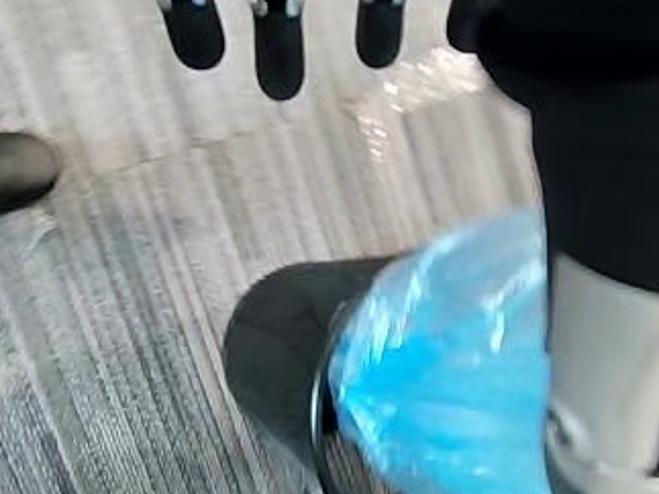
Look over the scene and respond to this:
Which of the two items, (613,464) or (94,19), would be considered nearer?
(613,464)

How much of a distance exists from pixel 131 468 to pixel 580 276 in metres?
0.565

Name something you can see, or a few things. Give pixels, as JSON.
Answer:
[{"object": "small black bin", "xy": [272, 376]}]

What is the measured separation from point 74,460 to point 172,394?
92 mm

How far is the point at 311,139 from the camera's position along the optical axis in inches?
24.93

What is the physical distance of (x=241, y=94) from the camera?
59.9cm

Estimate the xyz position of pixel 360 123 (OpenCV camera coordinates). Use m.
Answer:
(0.034, -0.135, 0.660)

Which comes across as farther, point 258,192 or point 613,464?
point 258,192

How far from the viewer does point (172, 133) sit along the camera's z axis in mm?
569

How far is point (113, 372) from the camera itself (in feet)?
1.802

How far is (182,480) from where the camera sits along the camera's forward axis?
578mm

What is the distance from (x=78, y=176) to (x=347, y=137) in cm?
27.2

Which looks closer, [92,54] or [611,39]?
[611,39]

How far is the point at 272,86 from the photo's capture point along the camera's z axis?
182 mm

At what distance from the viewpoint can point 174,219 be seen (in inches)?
22.47

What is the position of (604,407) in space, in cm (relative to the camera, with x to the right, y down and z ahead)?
(3.2, 1.8, 7.3)

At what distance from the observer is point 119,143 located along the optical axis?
1.797 ft

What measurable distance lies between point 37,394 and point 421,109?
47.9 cm
